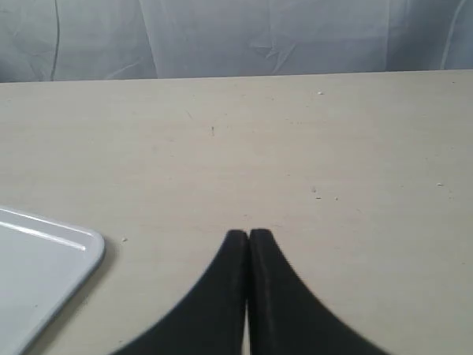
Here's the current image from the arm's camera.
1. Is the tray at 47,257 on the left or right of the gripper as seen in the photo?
Left.
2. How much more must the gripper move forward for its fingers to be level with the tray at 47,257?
Roughly 20 cm.
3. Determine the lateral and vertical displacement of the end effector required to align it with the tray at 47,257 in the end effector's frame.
Left: 18 cm / down: 14 cm.
